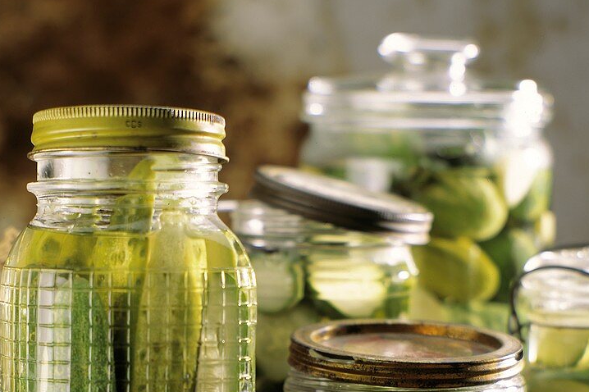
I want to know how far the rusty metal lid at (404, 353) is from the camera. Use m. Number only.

0.758

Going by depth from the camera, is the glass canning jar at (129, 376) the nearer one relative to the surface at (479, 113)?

yes

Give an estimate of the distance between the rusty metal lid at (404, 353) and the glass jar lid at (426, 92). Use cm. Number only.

26.3

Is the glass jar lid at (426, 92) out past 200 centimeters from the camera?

no

